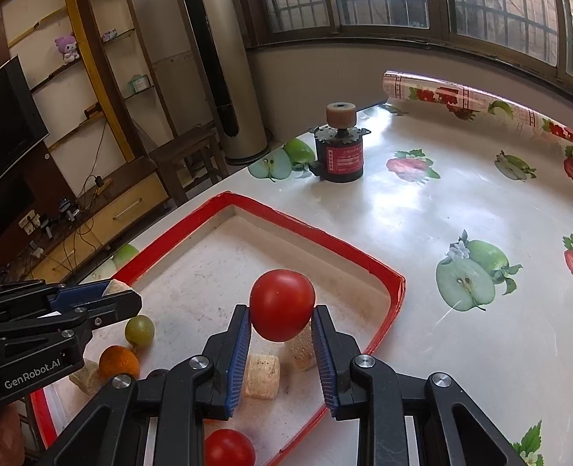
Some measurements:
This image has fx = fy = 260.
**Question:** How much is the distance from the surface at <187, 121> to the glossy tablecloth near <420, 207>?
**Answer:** My estimate is 79.8 in.

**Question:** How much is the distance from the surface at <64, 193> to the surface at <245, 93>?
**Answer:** My estimate is 60.5 in.

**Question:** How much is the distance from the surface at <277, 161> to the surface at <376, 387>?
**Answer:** My estimate is 12.1 in.

